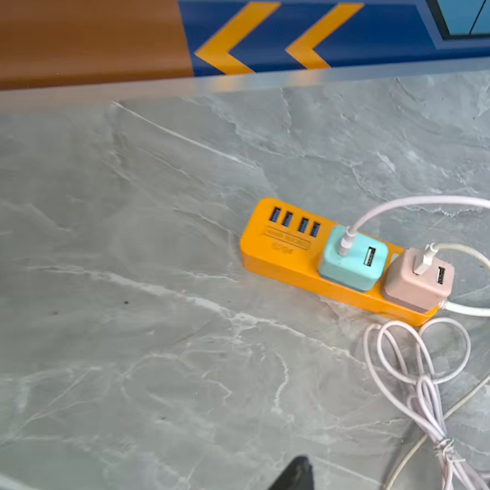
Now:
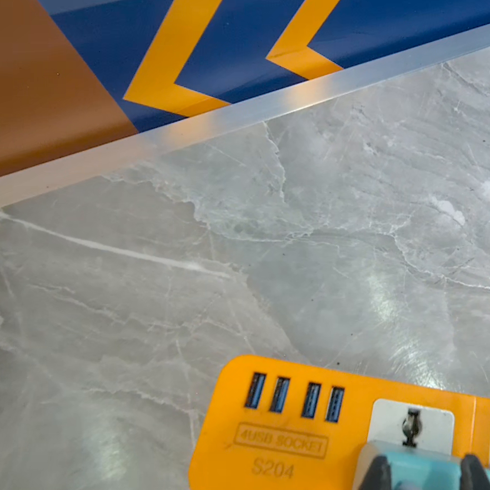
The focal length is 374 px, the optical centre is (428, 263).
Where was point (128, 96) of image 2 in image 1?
[198, 54]
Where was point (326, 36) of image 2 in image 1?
[325, 46]
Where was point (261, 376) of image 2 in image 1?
[278, 209]
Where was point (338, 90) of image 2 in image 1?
[327, 80]
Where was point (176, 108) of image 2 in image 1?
[222, 67]
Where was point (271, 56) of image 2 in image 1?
[289, 50]
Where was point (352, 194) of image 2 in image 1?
[330, 140]
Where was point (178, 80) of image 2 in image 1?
[230, 51]
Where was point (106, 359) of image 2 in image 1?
[181, 195]
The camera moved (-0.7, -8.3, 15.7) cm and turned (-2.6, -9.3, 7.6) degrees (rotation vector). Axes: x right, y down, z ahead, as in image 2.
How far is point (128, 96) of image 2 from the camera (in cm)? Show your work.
Same point in image 1: (198, 54)
Lens distortion: small, but non-square pixels can throw off triangulation
Depth ≈ 21.4 cm
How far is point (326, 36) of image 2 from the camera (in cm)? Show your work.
Same point in image 1: (325, 46)
Lens distortion: small, but non-square pixels can throw off triangulation
Depth ≈ 24.9 cm
